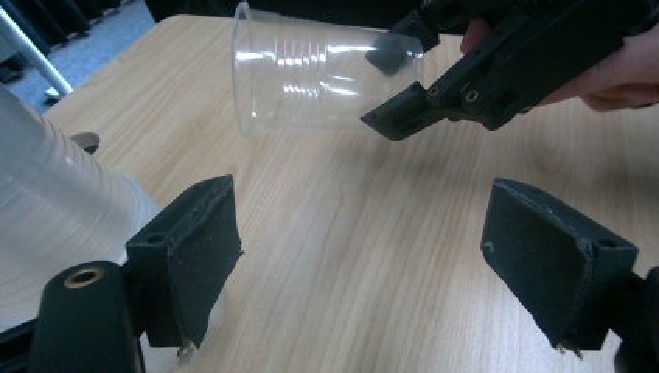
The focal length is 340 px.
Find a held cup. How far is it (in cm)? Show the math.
Pixel: (311, 73)
Edges: (232, 67), (421, 67)
Size in pixels = 421 - 232 = 189 px
Physical size: about 9.5 cm
Depth = focal length * physical size / size in pixels = 340 * 9.5 / 189 = 17.1 cm
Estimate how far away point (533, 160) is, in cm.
23.7
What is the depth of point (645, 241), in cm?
19.3
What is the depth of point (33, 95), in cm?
148.8
